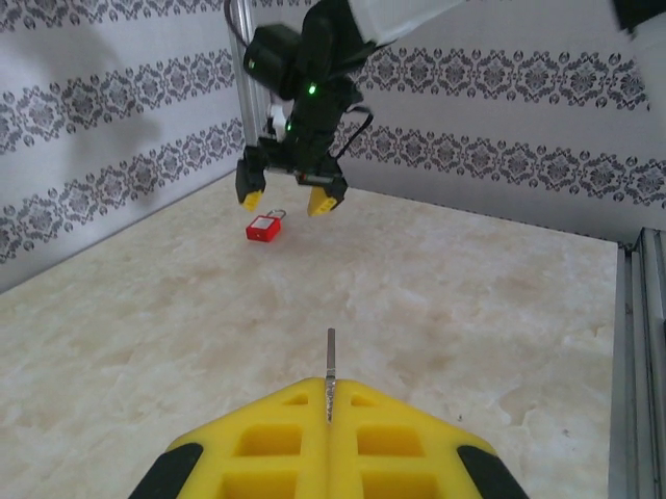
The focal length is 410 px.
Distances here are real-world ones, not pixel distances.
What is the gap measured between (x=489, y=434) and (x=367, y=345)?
145 mm

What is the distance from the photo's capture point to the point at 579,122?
58.8cm

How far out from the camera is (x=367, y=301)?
1.651 ft

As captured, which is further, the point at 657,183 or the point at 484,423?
the point at 657,183

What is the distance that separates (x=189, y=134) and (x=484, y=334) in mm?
621

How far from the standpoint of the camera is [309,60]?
40.3 cm

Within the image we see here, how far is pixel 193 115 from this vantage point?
30.10 inches

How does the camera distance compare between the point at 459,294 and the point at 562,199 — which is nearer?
the point at 459,294

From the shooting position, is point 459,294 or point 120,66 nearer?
point 459,294

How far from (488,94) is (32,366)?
70.7cm

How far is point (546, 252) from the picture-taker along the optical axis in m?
0.573

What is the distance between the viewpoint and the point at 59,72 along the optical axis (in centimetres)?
55.6

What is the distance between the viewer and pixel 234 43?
0.792 m

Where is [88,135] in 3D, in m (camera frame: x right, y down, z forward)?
(-0.356, -0.176, 0.609)

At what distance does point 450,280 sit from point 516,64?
0.340 m

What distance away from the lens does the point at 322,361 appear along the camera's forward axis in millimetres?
426

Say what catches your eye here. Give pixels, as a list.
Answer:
- key (330, 374)

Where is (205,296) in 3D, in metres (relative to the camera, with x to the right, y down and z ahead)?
(-0.155, 0.056, 0.526)
